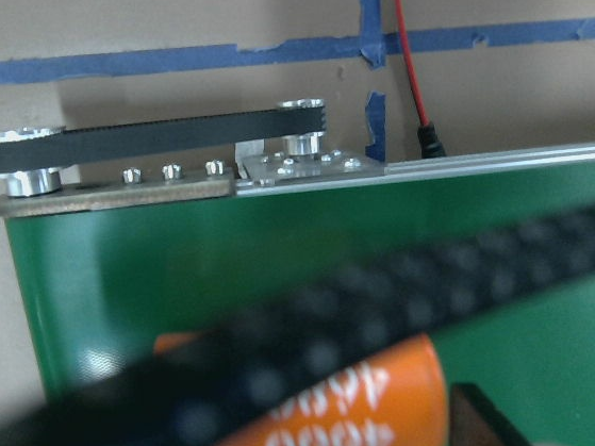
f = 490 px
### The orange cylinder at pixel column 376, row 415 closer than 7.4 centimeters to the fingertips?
Yep

